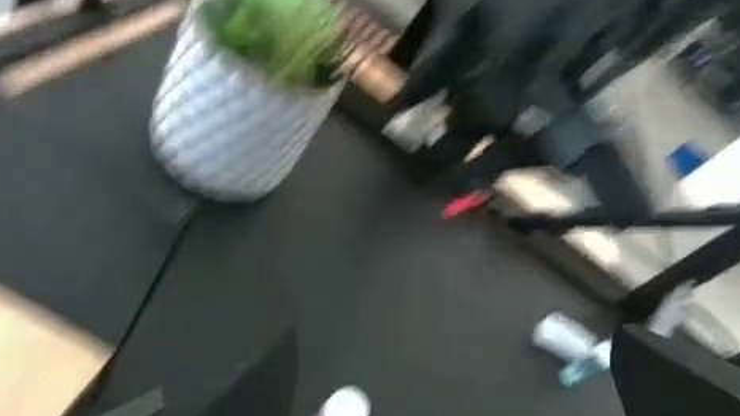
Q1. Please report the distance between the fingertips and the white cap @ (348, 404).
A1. 0.24 metres

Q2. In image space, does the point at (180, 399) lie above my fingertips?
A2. no

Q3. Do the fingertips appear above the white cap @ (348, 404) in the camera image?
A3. yes

